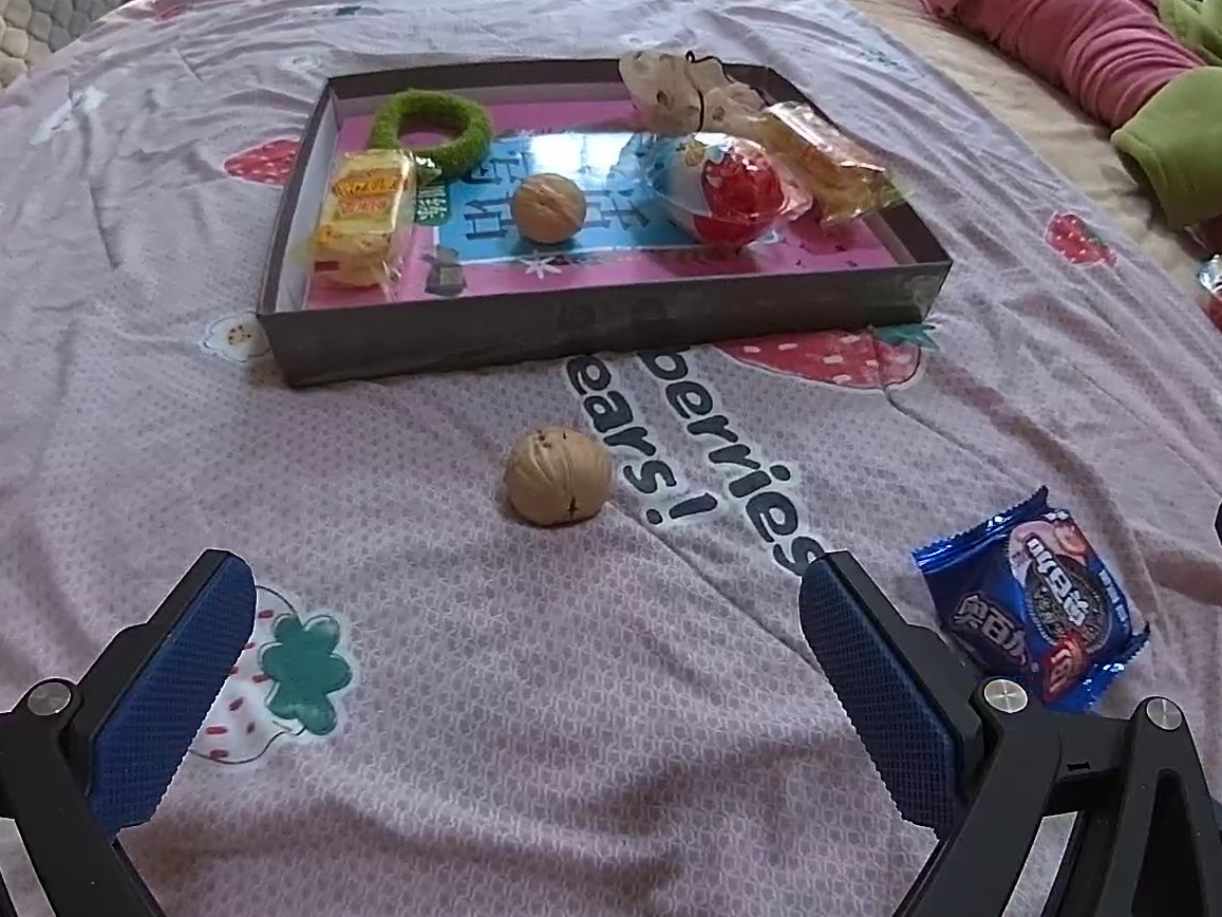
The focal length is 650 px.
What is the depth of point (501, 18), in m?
0.518
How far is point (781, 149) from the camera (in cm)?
32.3
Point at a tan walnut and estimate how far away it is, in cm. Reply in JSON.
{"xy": [558, 474], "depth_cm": 19.3}
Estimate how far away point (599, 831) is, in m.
0.130
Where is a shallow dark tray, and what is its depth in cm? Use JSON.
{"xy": [605, 324], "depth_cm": 25.1}
